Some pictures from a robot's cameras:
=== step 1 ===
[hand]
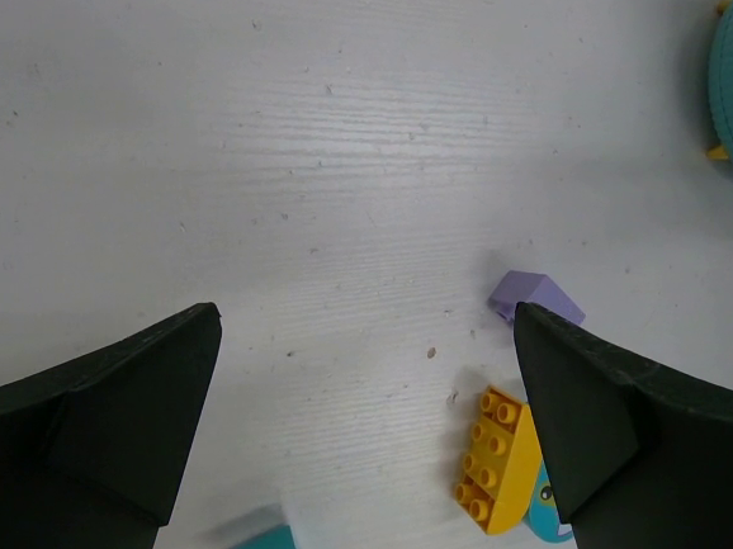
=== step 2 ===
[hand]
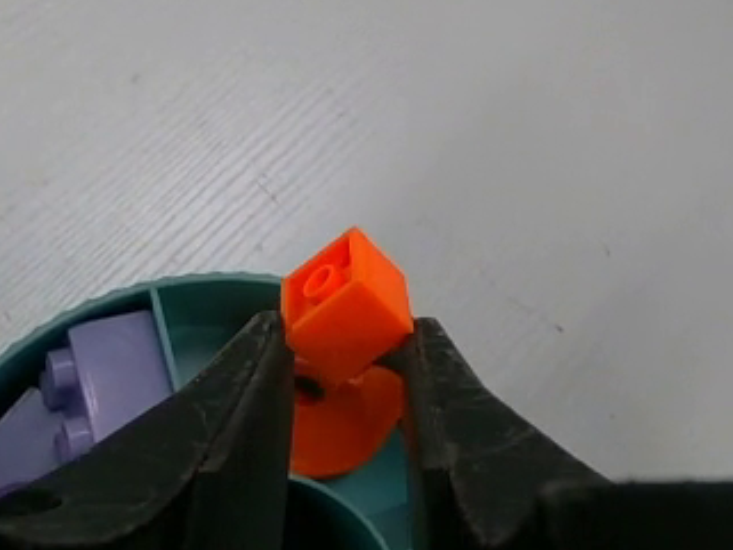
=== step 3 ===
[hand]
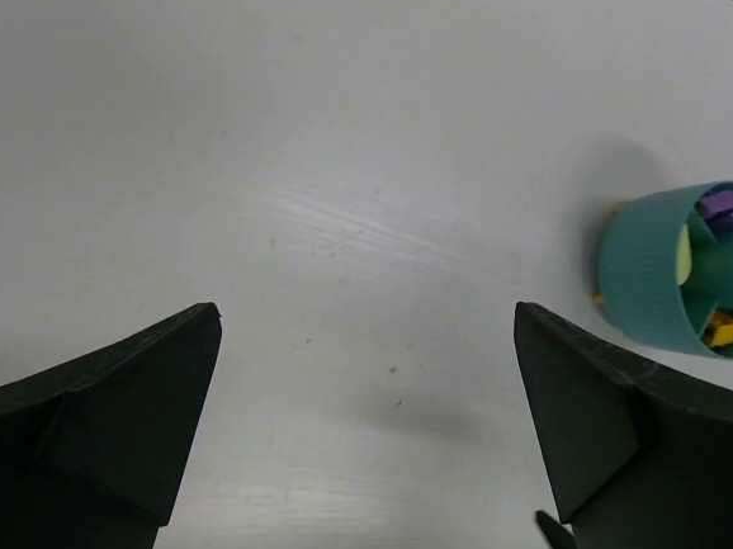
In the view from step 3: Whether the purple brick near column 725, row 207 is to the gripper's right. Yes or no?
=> yes
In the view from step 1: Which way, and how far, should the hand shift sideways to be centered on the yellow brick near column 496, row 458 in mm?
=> I'd say 61 mm to the right.
